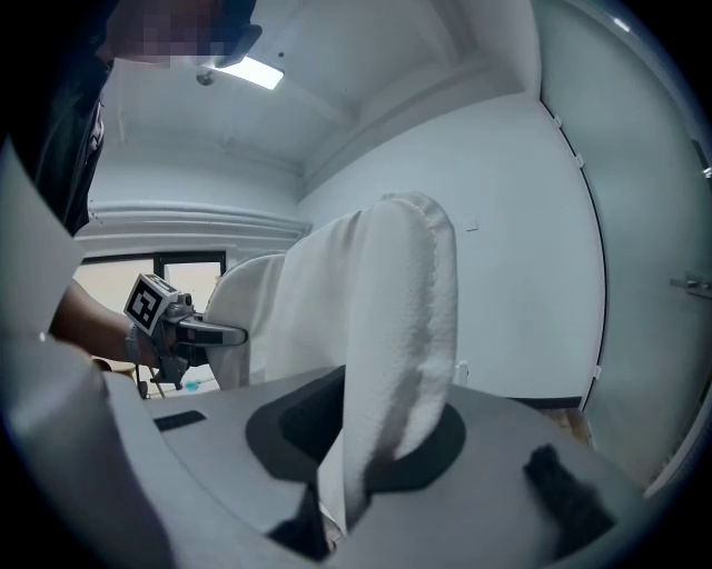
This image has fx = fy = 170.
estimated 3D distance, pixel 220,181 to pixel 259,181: 0.6 m
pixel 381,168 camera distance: 1.6 m
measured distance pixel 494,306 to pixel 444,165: 1.2 m
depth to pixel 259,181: 2.2 m
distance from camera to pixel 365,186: 1.7 m
